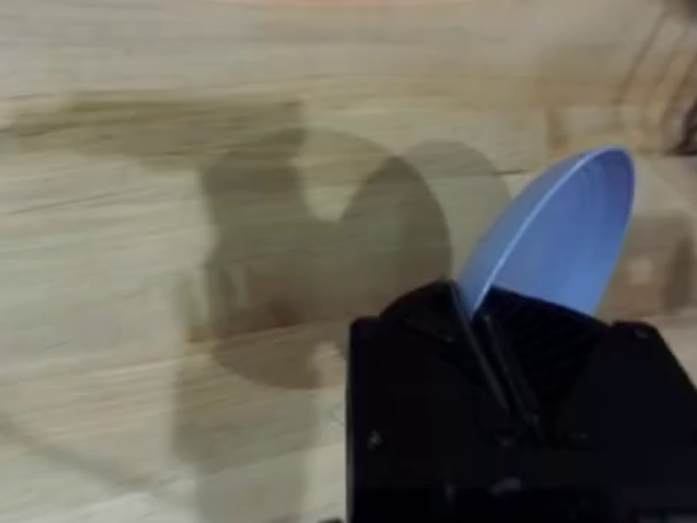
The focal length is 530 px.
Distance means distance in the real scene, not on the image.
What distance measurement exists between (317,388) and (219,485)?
0.091m

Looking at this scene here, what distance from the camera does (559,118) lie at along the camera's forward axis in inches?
16.46

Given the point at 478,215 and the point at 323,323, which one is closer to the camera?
the point at 323,323

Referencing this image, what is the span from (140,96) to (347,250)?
6.46 inches

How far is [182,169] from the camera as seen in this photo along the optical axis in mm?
330

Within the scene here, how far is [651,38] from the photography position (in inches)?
17.25

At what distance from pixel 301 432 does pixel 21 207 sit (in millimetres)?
228

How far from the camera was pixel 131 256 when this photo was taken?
32.4 cm

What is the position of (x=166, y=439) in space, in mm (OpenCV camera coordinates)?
(-118, 115, 339)

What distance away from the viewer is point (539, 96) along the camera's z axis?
0.410 metres

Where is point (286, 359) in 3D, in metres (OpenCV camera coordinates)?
(-0.043, 0.068, 0.362)

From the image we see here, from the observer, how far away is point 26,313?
30.7cm

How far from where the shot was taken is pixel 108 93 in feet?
1.027

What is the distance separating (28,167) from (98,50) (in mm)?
80

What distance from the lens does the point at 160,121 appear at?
1.062 feet

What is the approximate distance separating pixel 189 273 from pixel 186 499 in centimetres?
15.0

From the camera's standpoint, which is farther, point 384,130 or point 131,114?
point 384,130

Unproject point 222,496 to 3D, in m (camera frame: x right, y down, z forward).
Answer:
(-0.085, 0.159, 0.355)

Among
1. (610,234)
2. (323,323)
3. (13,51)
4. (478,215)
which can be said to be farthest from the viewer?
(478,215)

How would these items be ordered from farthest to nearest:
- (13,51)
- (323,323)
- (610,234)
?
(323,323) → (13,51) → (610,234)

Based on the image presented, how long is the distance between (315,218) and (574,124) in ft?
0.739

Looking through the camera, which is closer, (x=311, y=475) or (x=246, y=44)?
(x=246, y=44)

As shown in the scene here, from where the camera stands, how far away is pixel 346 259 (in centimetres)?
37.1
